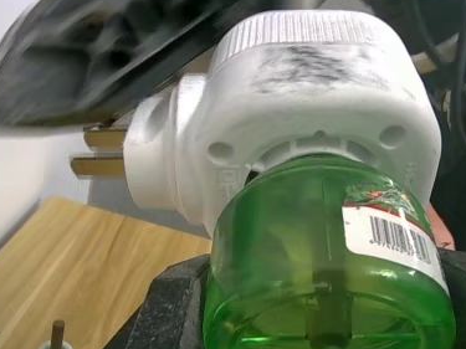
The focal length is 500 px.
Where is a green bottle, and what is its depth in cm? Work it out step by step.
Location: (329, 312)
Edges: (208, 280), (443, 280)
Size in pixels = 443 - 208 = 235 px
Real size ≈ 3.8 cm
Distance from the camera = focal length × real size / size in pixels = 500 × 3.8 / 235 = 8.1 cm
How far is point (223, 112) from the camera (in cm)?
9.1
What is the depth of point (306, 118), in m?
0.090
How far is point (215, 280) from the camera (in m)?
0.081
